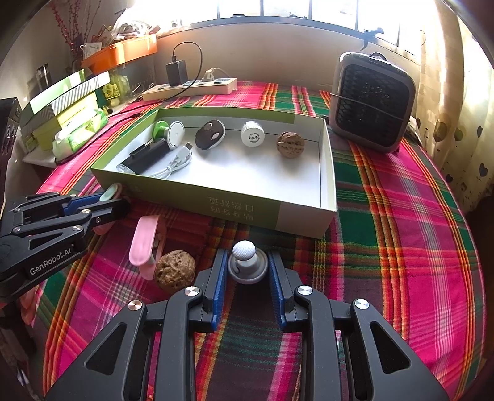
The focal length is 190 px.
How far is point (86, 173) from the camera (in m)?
0.211
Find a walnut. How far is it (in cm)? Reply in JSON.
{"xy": [175, 267], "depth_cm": 10.4}
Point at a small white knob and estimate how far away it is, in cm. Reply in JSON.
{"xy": [244, 250], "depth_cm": 10.0}
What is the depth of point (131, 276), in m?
0.120
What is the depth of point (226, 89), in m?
0.362
